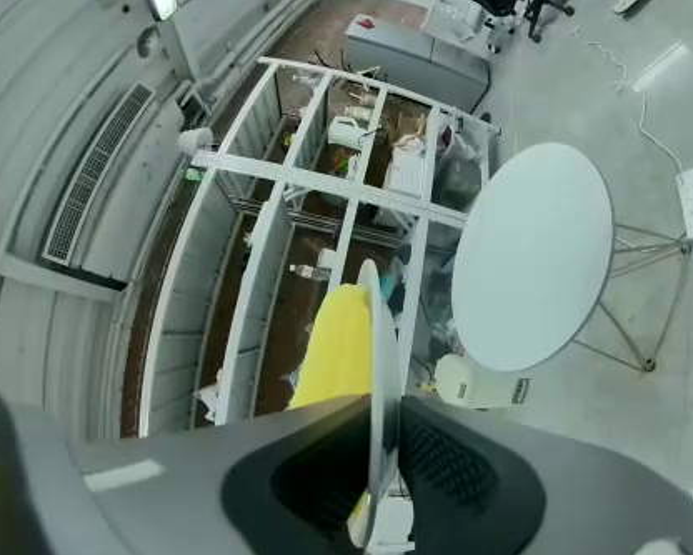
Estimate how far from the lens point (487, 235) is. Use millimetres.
546 mm
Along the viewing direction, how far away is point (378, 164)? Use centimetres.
205.8 cm
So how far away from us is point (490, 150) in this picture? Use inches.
66.2 in
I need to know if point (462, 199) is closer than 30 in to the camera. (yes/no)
No
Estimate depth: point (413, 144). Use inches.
58.3 in
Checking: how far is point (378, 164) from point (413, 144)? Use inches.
24.0 in
